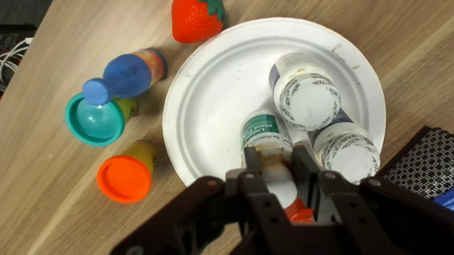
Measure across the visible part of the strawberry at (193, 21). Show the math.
True span ≈ 4.4 cm
Edge pixels: (171, 21), (225, 21)
Span in the image = 225 - 171 = 54 px
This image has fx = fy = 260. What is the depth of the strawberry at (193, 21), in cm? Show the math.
Distance = focal length × true span / span in the image = 260 × 4.4 / 54 = 21.2 cm
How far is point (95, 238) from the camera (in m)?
0.355
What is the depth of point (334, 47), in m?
0.225
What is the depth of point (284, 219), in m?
0.090
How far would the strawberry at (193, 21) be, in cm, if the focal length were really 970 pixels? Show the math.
Distance = focal length × true span / span in the image = 970 × 4.4 / 54 = 79.0 cm
